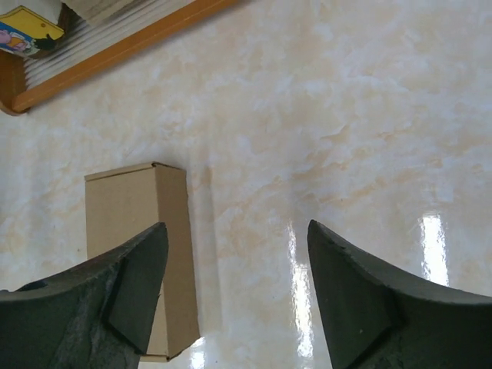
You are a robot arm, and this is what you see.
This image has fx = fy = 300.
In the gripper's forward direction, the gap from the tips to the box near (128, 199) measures 100 millimeters.
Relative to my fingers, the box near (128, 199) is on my left.
